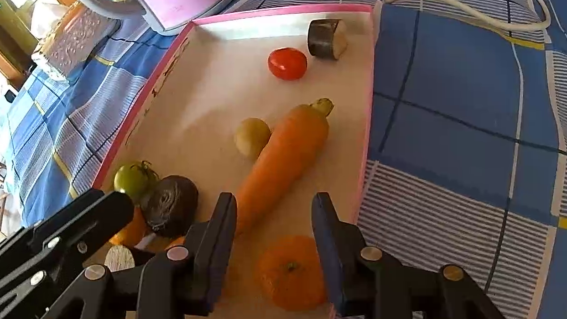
Query: If the image is rotated 180 degrees, which side of the carrot does the dark round fruit at <170, 204> end up on: left or right?
A. left B. right
Result: B. right
Query: Looking at a see-through print of this image from the printed side, is the dark round fruit at <170, 204> to the left or right of the red tomato at <288, 63>?
A. right B. left
Result: B. left
Query: To stop the carrot from being pushed sideways into the green tomato at <132, 179>, which side of the carrot should a stopper go on, left or right, as the camera sees it?
A. left B. right
Result: A. left
Query: Sweeping a vertical line from the image's left edge toward its right, would it reach the red tomato at <288, 63> before the green tomato at <132, 179>?
A. yes B. no
Result: B. no
